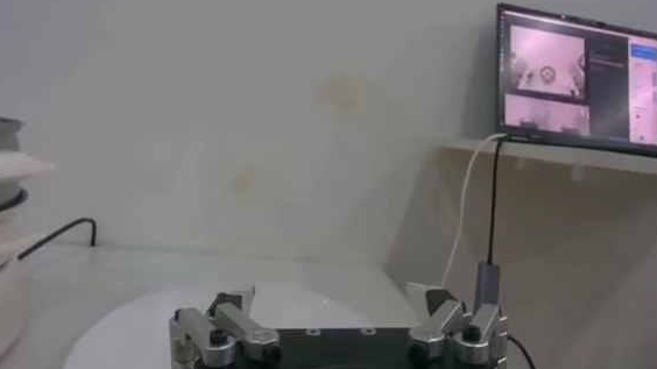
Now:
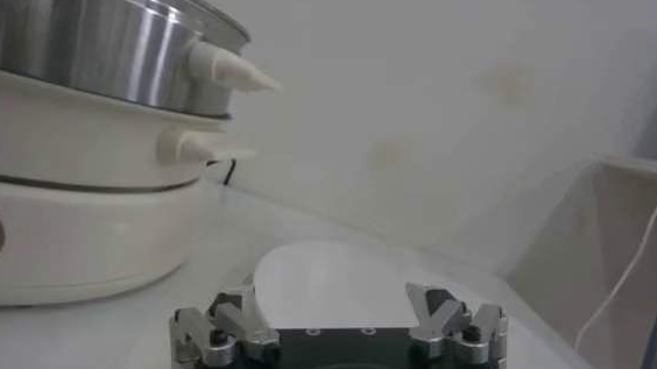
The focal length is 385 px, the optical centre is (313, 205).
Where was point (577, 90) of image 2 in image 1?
[400, 87]
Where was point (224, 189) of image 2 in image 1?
[91, 250]
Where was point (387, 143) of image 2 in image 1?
[243, 170]
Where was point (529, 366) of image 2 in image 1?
hidden
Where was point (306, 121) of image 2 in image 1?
[159, 166]
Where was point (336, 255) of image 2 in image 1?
[188, 297]
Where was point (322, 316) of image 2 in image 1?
[155, 368]
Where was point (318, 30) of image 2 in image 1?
[147, 77]
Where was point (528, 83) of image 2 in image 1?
[356, 89]
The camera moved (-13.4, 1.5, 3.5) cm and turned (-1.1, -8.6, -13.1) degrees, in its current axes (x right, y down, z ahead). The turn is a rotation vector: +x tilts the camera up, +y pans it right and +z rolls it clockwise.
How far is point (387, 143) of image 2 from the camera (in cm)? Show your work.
Same point in image 1: (243, 170)
Lens distortion: small
Without the rotation = (243, 170) rotated by (1.1, 8.6, 13.1) degrees = (311, 155)
Shift in x = 311 - 387 = -76 px
Pixels from centre = 311 - 313 = -2 px
Depth = (focal length * move right - pixels from centre * move ahead) / shift = (385 * (-13.4) - (-2) * 3.5) / (-76) = (-5159 - (-7)) / (-76) = -5152 / (-76) = 67.8 cm
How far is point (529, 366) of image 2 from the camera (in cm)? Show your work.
Same point in image 1: hidden, so can't triangulate
Depth by eye ≈ 38.1 cm
